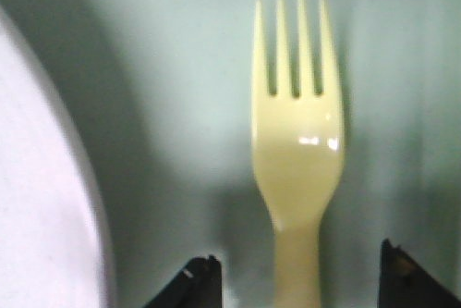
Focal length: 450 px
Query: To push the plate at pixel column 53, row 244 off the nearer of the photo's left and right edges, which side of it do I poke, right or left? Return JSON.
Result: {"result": "right"}
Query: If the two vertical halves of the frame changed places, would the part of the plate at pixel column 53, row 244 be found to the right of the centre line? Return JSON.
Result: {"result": "yes"}
